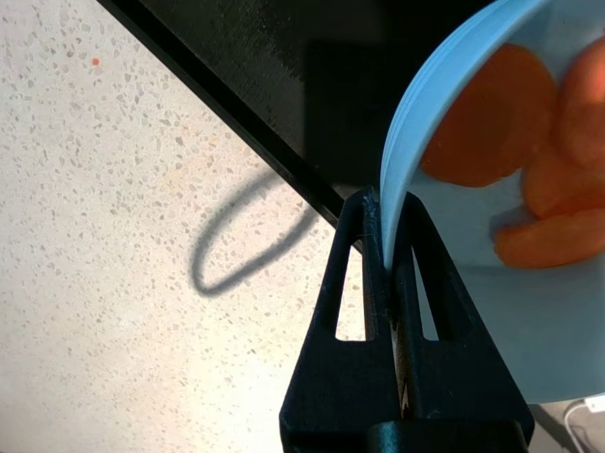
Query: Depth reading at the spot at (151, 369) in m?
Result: 0.335
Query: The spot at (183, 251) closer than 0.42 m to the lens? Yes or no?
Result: yes
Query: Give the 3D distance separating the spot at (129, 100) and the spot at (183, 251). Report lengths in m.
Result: 0.087
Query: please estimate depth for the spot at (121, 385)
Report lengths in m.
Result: 0.361
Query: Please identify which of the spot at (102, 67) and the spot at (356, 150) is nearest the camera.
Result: spot at (356, 150)
